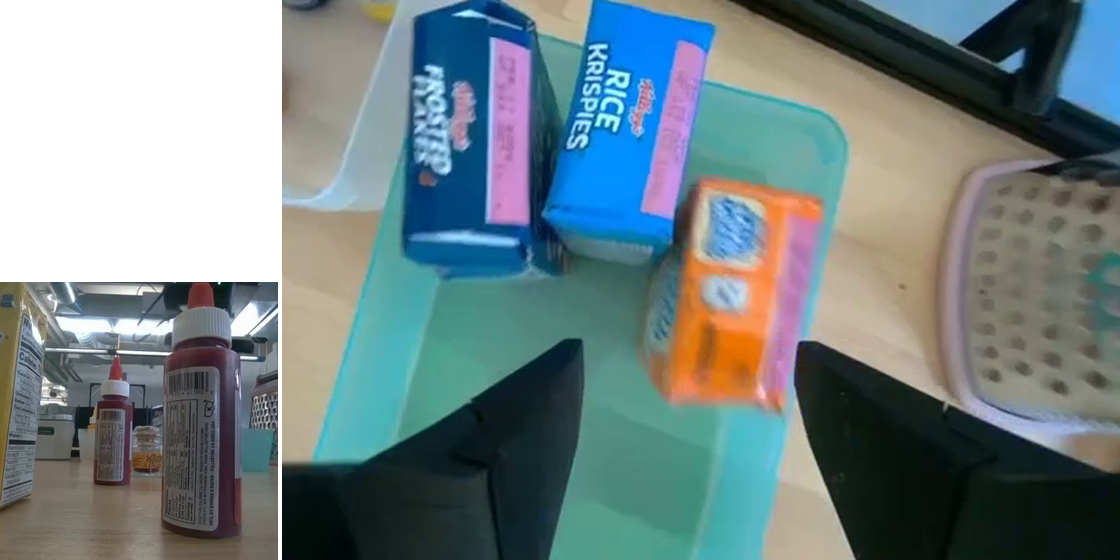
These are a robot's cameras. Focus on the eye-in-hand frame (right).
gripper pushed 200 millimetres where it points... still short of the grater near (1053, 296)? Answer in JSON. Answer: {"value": false}
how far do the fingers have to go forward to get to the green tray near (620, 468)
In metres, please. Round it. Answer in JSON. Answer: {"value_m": 0.12}
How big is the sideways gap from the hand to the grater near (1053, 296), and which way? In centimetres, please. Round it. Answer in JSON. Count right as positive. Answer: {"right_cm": 18}
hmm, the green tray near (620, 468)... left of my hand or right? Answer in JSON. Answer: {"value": "left"}
